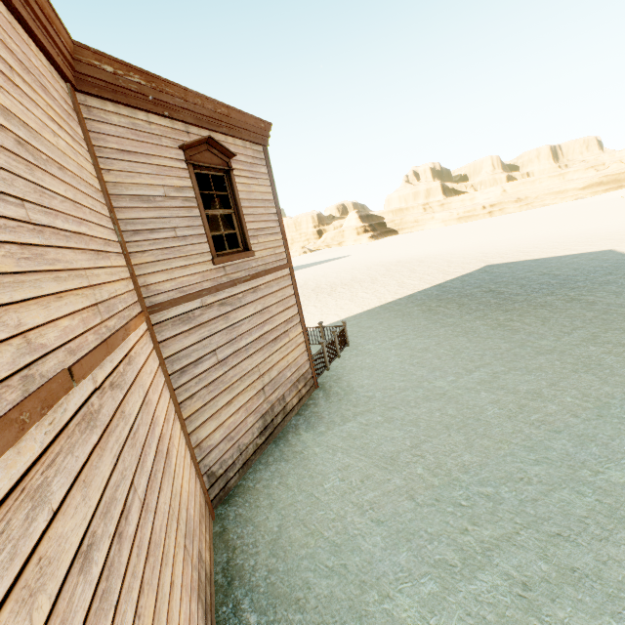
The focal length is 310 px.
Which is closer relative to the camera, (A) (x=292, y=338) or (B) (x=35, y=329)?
(B) (x=35, y=329)

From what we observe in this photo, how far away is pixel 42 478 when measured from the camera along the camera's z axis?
153 centimetres

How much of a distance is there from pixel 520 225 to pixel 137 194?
5463 centimetres

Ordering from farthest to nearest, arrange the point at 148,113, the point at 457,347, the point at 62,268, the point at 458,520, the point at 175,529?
the point at 457,347 > the point at 148,113 > the point at 458,520 > the point at 175,529 > the point at 62,268

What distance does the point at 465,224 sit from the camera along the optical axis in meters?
79.9

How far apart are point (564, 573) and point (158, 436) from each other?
16.1 feet

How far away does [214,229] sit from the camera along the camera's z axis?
29.1 ft

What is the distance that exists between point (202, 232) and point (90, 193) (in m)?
2.22

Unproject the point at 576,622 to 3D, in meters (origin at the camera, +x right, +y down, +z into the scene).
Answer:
(2.66, 3.12, 3.14)

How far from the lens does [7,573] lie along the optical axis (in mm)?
1201

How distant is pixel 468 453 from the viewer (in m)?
5.58

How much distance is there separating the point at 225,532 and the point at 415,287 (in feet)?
56.9

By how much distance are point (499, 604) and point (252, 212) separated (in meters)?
7.39

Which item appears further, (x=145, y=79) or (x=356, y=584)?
(x=145, y=79)

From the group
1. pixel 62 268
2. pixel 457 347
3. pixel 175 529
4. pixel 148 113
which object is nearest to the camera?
pixel 62 268

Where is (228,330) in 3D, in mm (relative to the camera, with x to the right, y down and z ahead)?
(-1650, 353, 6105)

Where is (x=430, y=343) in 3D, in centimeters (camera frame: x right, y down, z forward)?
(402, 105, 1069)

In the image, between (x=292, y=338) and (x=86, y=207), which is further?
(x=292, y=338)

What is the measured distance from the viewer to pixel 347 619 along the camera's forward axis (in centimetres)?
355

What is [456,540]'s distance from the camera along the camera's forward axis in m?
4.16

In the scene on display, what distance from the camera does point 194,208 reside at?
5.59m

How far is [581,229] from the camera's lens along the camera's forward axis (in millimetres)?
29203

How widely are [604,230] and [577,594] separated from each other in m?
32.8
